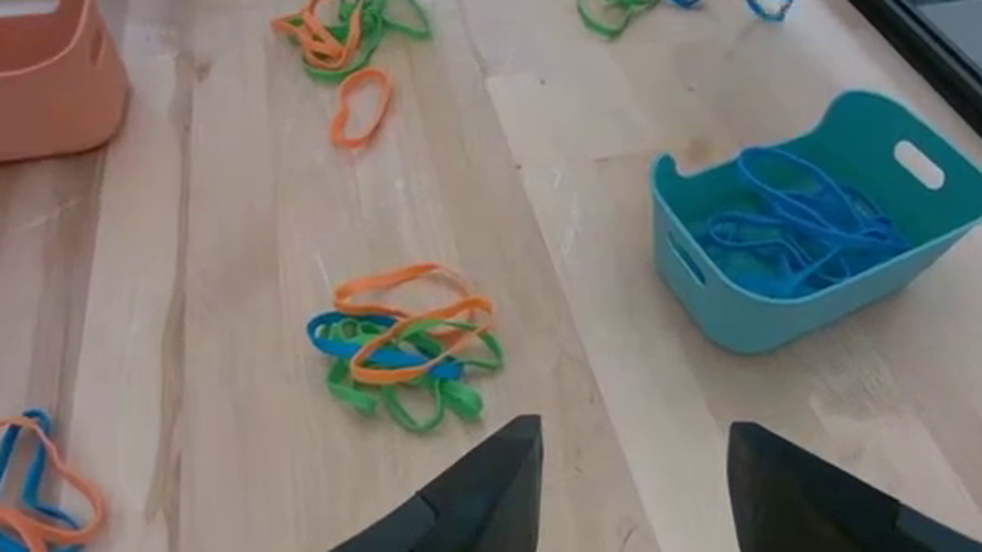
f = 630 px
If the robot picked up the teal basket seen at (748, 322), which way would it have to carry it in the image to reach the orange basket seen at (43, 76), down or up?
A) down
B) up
B) up
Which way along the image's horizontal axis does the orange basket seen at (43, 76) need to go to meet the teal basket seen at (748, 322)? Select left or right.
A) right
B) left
A) right
